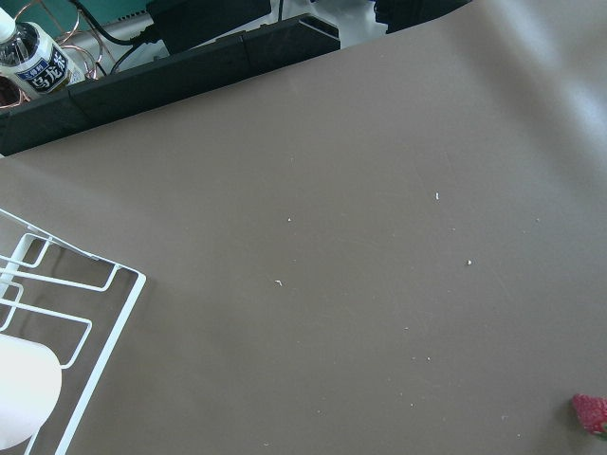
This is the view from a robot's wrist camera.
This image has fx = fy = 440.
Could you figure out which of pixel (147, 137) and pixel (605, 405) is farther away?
It's pixel (147, 137).
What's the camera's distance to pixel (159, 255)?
Looks like 0.429 metres.
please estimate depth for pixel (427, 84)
Looks like 0.475 metres.
